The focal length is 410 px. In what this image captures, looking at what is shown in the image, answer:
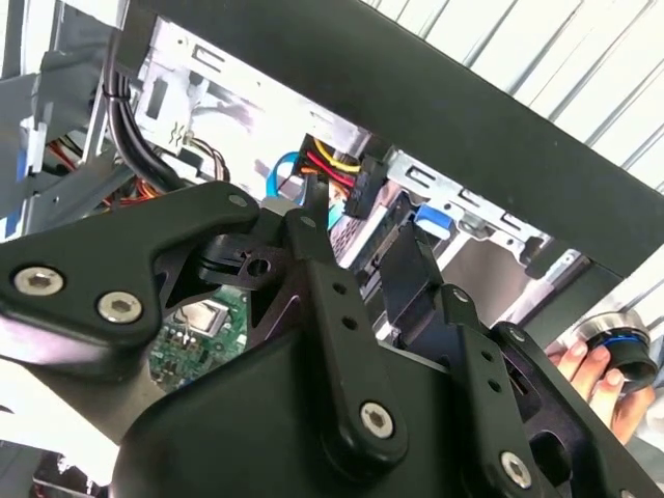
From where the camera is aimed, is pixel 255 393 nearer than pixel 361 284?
Yes

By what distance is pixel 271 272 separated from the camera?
0.110m

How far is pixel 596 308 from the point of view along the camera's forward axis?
1.326ft

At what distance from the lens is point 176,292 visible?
99 mm

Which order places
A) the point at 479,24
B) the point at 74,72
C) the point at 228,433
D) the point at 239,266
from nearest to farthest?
1. the point at 228,433
2. the point at 239,266
3. the point at 74,72
4. the point at 479,24

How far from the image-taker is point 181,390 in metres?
0.064

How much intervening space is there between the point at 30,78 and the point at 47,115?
0.410 feet

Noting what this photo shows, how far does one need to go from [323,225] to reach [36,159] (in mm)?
136

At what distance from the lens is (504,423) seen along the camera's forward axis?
0.077m

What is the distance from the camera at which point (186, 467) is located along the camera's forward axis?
0.053 m

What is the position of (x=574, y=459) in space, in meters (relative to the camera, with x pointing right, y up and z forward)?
(0.054, -0.047, 0.090)

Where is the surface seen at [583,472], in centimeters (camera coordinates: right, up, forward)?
(5.3, -4.8, 8.6)

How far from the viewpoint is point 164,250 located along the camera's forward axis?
8.3 centimetres

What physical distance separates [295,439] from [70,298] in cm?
4.1

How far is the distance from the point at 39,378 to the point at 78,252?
0.069 ft

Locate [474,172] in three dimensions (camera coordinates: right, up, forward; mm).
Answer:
(55, 28, 158)

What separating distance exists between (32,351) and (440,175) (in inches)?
5.60

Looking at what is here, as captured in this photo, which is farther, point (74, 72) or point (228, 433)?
point (74, 72)

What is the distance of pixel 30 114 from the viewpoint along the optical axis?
0.158 m

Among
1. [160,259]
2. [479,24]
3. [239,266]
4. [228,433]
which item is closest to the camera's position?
[228,433]

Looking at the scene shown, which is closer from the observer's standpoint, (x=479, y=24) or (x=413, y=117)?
(x=413, y=117)

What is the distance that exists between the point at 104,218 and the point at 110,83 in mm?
130

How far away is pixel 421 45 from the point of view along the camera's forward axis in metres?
0.136
